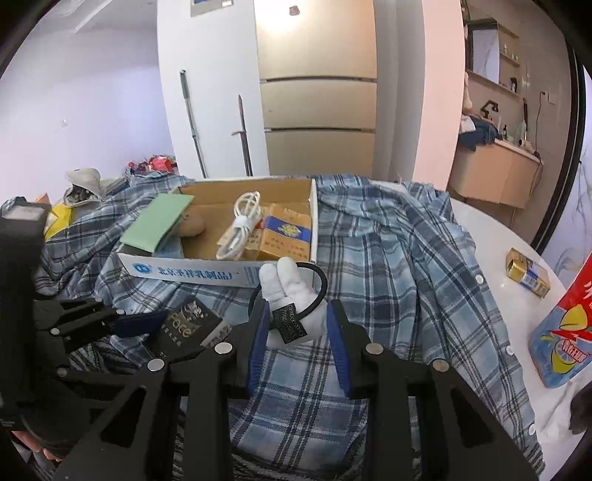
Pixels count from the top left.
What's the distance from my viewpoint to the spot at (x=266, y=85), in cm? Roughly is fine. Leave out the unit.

82

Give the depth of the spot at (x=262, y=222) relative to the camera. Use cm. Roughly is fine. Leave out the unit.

28

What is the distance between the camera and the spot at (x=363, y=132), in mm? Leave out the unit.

912

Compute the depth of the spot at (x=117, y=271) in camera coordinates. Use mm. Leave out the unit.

244

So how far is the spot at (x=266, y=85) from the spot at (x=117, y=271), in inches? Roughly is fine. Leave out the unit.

38

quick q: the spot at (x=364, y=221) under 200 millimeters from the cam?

No

